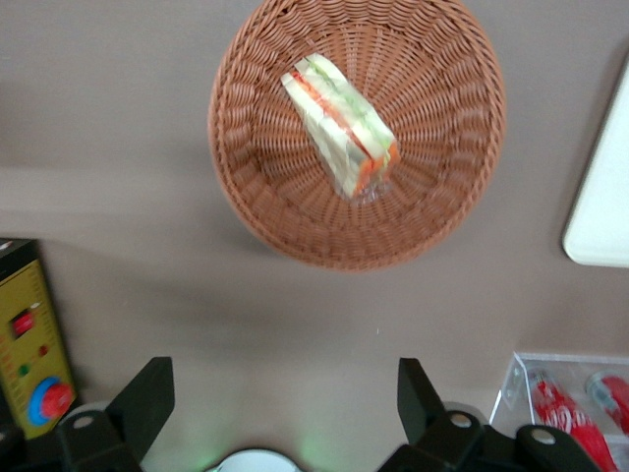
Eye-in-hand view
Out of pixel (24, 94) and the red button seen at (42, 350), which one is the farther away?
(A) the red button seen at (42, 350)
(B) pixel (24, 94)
A
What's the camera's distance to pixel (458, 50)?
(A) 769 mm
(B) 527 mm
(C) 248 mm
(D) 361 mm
D
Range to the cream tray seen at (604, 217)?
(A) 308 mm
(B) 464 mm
B
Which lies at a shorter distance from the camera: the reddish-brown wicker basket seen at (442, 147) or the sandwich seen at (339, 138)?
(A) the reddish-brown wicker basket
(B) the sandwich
B
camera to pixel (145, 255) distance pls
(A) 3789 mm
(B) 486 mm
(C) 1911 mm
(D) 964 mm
B
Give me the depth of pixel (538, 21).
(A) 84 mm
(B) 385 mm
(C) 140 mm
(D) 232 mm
B
